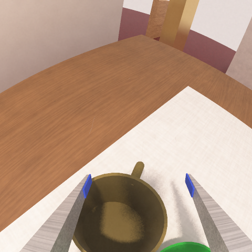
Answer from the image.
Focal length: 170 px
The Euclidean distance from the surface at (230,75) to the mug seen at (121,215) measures 217.5 cm.
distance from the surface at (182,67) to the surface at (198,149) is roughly 31.5 cm
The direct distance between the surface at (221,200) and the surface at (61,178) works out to 25.1 cm.
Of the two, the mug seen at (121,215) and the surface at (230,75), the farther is the surface at (230,75).
